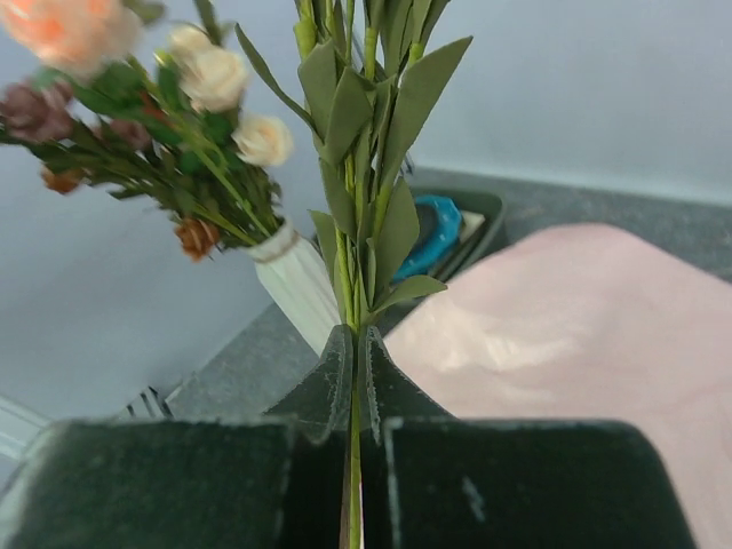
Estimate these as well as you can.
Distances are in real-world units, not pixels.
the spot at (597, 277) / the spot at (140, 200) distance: 707 millimetres
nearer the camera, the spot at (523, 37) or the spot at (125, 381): The spot at (523, 37)
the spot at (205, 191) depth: 453 millimetres
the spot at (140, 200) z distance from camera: 748 millimetres
